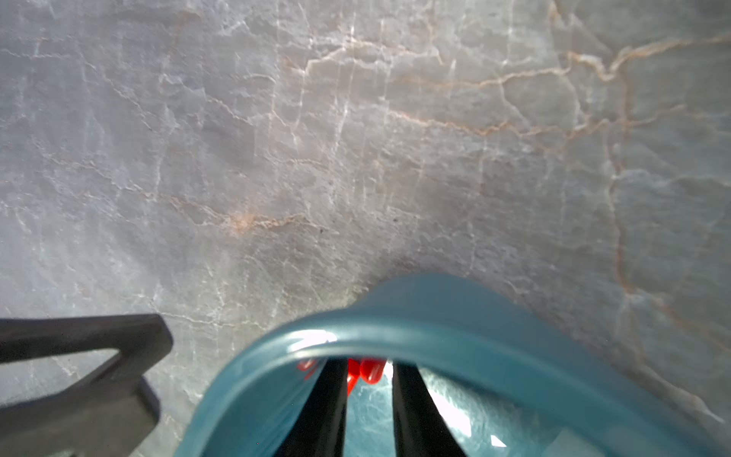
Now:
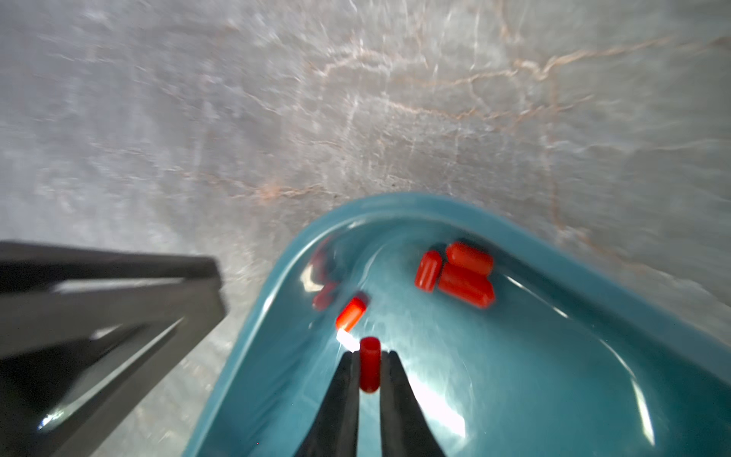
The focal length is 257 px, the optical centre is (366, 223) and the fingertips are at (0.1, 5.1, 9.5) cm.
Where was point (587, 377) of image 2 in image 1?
out of view
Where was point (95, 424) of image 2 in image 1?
out of view
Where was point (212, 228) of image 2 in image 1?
[178, 260]
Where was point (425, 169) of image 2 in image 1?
[437, 201]
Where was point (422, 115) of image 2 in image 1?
[434, 128]
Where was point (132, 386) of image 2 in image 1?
out of view
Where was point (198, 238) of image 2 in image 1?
[162, 271]
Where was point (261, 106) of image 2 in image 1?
[229, 113]
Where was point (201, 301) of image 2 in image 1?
[112, 416]
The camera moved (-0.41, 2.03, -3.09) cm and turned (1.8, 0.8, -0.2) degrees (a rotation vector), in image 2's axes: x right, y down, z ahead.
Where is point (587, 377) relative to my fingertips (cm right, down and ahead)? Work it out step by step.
Same point in image 1: out of view, so can't triangulate
Estimated depth ≈ 11.0 cm
Right of the camera ≈ 9.5 cm
Down from the camera ≈ 6.2 cm
From the fingertips = (right, down, depth) - fingertips = (9.5, 6.2, 11.0) - (0.1, 5.1, 9.5) = (9.4, 1.1, 1.5) cm
Would closing now pinch that exact spot? no
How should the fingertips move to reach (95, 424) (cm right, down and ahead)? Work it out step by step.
Same point in image 1: out of view, so can't triangulate
Estimated depth ≈ 7.9 cm
Right of the camera ≈ -8.4 cm
Down from the camera ≈ 5.8 cm
From the fingertips = (right, down, depth) - fingertips = (-8.4, 5.8, 7.9) - (0.1, 5.1, 9.5) = (-8.5, 0.7, -1.6) cm
Would closing now pinch that exact spot? no
